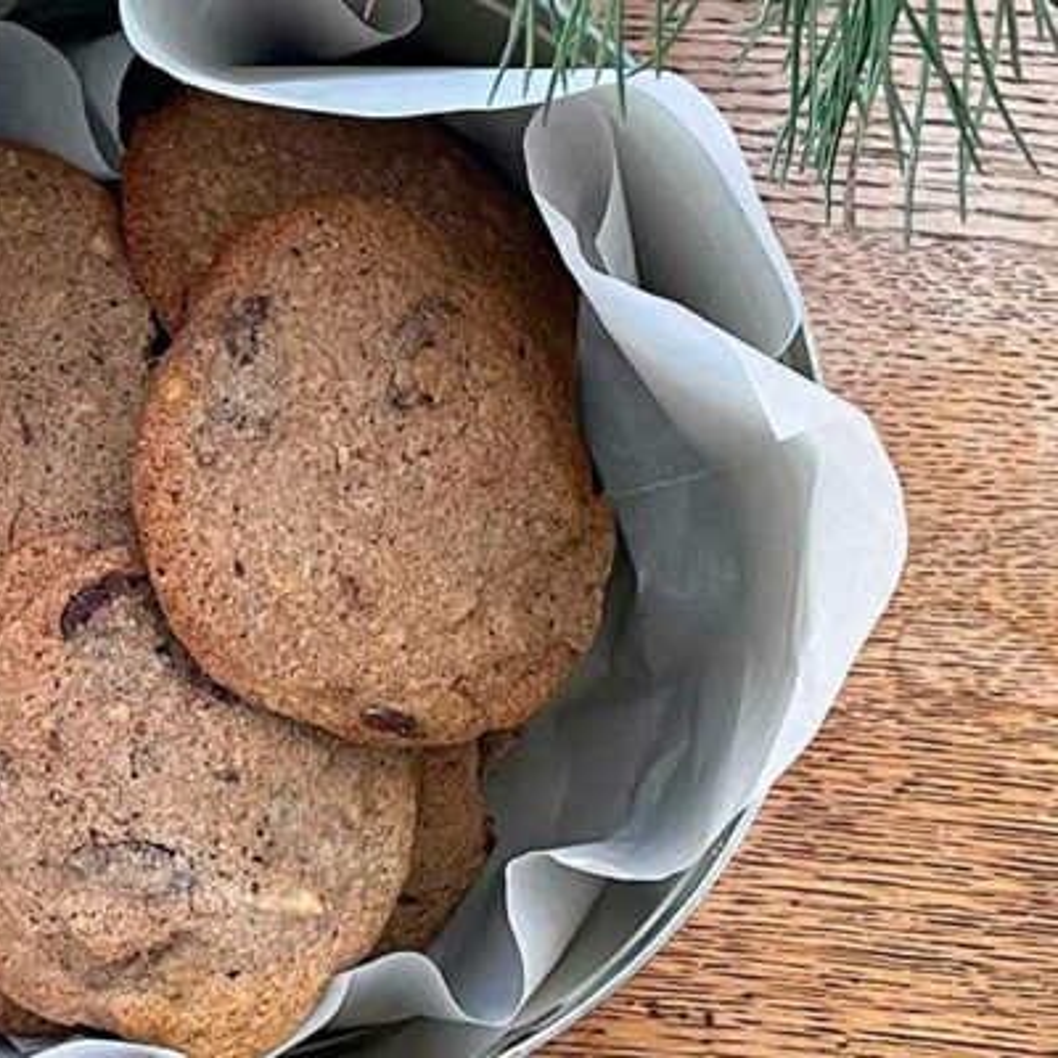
Q: Compute the depth of the cookie at (374, 480) in camera coordinates. A rough figure will do.
A: 594 mm
Q: Judging by the image, how wide do you think the cookie at (374, 480) is? A rough figure will do.
A: 73 mm
